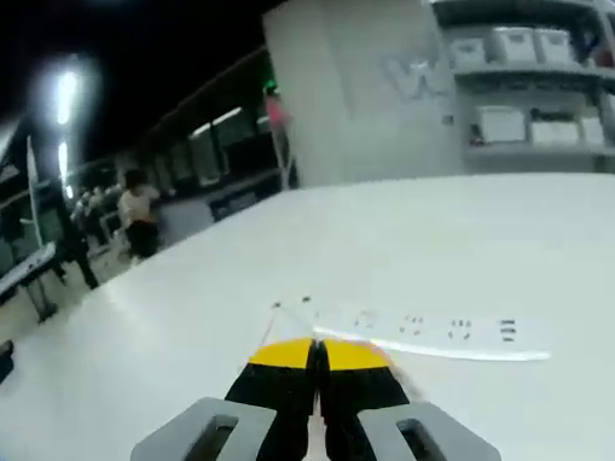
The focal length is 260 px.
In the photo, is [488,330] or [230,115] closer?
[488,330]

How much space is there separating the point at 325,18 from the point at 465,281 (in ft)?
9.426

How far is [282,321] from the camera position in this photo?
25.5 centimetres

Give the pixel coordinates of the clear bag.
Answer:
(291, 317)

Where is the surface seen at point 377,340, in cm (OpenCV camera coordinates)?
(5.9, 9.4, 19.7)

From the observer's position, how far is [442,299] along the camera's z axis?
21.8cm

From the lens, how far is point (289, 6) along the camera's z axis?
206.1 cm

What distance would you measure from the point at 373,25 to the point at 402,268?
2809 mm

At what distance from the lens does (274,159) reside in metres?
2.847

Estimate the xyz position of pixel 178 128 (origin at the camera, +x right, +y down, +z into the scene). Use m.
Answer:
(-2.247, -1.746, 3.774)

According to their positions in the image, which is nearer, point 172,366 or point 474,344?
point 474,344

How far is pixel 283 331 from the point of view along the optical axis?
0.239 m

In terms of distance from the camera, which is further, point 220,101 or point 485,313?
point 220,101

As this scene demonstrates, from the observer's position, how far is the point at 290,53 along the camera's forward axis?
2315 millimetres

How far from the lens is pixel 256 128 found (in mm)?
3163

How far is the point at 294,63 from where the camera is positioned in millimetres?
2347

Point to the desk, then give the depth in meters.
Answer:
[511,247], 0.251 meters

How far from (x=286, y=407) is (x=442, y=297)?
211 millimetres

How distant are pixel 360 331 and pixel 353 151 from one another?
2.430m
